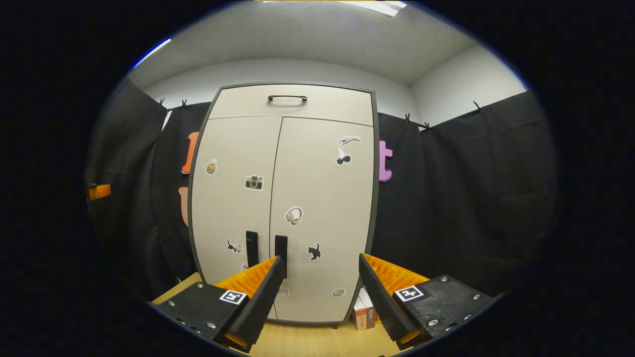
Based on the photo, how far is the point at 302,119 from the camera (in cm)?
39.6

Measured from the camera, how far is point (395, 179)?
0.861 metres

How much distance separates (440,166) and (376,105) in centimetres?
70.3

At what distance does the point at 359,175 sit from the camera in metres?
0.394

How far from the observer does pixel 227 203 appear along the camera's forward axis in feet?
1.171

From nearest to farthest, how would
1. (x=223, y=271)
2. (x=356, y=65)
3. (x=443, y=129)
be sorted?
(x=223, y=271) < (x=443, y=129) < (x=356, y=65)

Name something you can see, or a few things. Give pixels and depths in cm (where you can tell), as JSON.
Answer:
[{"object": "wooden table", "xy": [297, 342]}, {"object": "shoe cabinet", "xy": [283, 208], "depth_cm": 37.0}]

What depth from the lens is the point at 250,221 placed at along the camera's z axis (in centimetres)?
35.8

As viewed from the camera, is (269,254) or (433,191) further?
(433,191)

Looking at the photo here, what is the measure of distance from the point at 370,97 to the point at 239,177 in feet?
1.588

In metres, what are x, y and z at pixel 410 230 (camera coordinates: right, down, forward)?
(0.570, 0.336, 0.822)

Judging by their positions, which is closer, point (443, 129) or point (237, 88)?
point (237, 88)

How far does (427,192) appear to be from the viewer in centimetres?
85.1

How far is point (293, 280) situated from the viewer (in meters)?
0.359

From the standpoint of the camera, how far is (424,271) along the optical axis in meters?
0.681

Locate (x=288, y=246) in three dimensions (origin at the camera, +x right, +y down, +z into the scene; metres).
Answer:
(-0.075, 0.182, 0.364)

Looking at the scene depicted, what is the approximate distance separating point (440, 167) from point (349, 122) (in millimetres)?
782

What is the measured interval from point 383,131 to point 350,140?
2.119 ft
